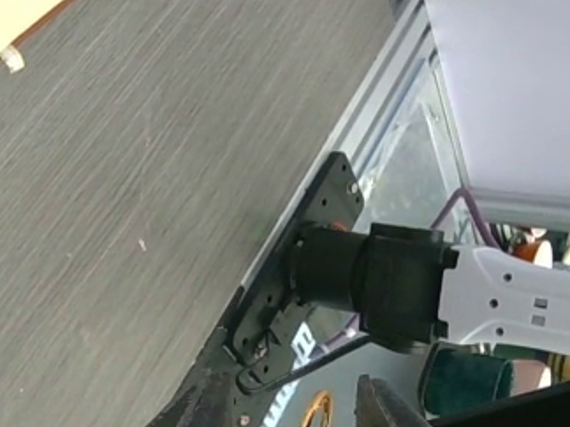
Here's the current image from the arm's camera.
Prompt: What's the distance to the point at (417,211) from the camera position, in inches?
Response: The camera is 29.6 in from the point at (417,211).

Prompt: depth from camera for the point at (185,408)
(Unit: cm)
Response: I'd say 11.2 cm.

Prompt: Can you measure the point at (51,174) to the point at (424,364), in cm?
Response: Approximately 55.8 cm.

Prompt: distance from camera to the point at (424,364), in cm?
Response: The depth is 80.3 cm.

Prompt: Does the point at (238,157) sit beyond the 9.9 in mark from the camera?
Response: Yes.

